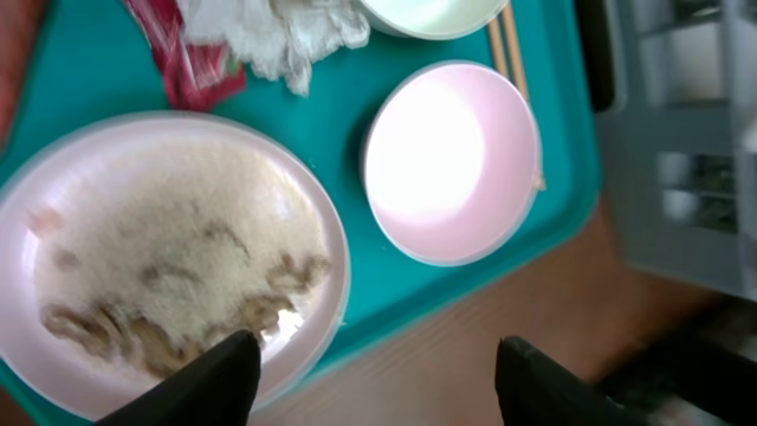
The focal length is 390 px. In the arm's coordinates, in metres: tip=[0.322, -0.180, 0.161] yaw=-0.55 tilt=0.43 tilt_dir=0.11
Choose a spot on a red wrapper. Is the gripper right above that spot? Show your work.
Red wrapper: at (178, 65)
Where the gripper would land: (292, 219)
Gap right in the image ≈ -0.056 m
Gap up in the image ≈ 0.086 m
Image right, in the arm's axes = (cos(yaw), sin(yaw)) = (cos(-0.55), sin(-0.55)) = (0.853, -0.523)
Image up, in the arm's axes = (-sin(yaw), cos(yaw)) = (0.523, 0.853)
Move = gap right * image right + gap up * image up = -0.056 * (0.853, -0.523) + 0.086 * (0.523, 0.853) = (-0.003, 0.103) m
Target = tip + move = (0.322, -0.180) + (-0.003, 0.103) = (0.319, -0.077) m
Length of the move = sqrt((-0.003)^2 + 0.103^2) = 0.103 m
Lined up (within 0.02 m)? 0.103 >= 0.02, so no
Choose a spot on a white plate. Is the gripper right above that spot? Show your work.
White plate: at (166, 247)
Where the gripper would land: (292, 219)
Gap right in the image ≈ -0.072 m
Gap up in the image ≈ -0.011 m
Image right, in the arm's axes = (cos(yaw), sin(yaw)) = (cos(-0.55), sin(-0.55)) = (0.853, -0.523)
Image up, in the arm's axes = (-sin(yaw), cos(yaw)) = (0.523, 0.853)
Move = gap right * image right + gap up * image up = -0.072 * (0.853, -0.523) + (-0.011) * (0.523, 0.853) = (-0.067, 0.028) m
Target = tip + move = (0.322, -0.180) + (-0.067, 0.028) = (0.255, -0.152) m
Length of the move = sqrt((-0.067)^2 + 0.028^2) = 0.073 m
Lined up (within 0.02 m)? 0.073 >= 0.02, so no
